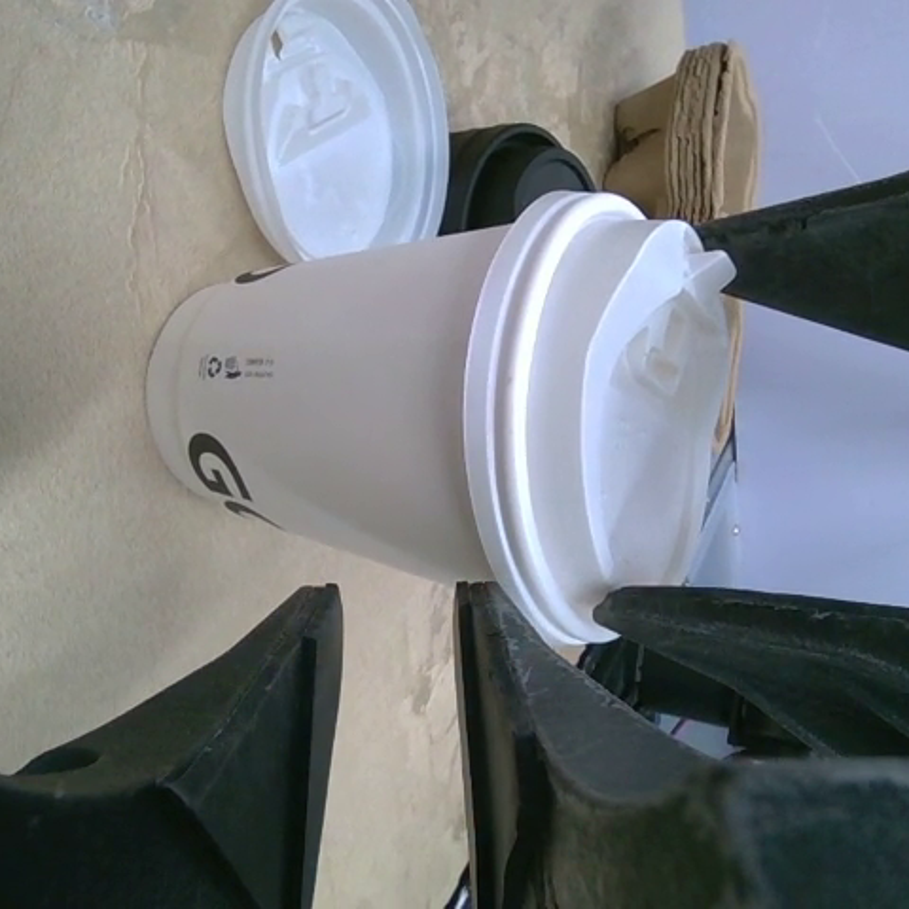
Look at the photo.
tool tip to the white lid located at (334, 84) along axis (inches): 6.5
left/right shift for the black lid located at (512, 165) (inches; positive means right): 1.2
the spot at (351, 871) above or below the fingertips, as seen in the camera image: below
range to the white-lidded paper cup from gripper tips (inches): 1.5
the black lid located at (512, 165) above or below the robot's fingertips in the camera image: above
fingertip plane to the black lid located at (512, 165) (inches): 7.2
